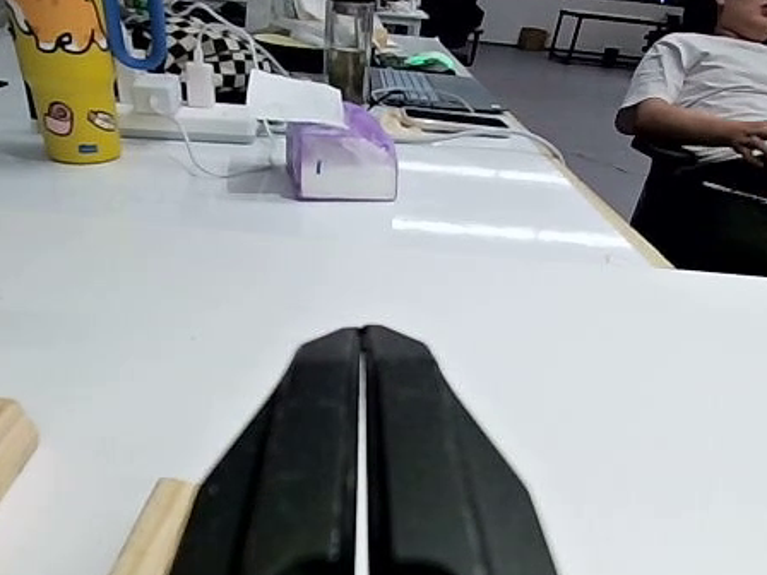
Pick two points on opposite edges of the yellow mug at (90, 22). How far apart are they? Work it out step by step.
Physical size ≈ 12.9 cm
Opposite edges: (14, 39), (162, 7)
Size in pixels = √((162 − 14)² + (39 − 7)²) = 151 px
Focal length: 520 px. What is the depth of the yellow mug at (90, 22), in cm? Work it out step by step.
Distance = focal length × physical size ÷ size in pixels = 520 × 12.9 ÷ 151 = 44.4 cm
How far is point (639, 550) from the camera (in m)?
0.194
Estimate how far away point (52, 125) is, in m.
0.491
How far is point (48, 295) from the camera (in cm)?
30.5
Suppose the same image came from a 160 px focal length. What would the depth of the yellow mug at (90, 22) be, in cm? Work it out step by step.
Distance = focal length × physical size ÷ size in pixels = 160 × 12.9 ÷ 151 = 13.7 cm
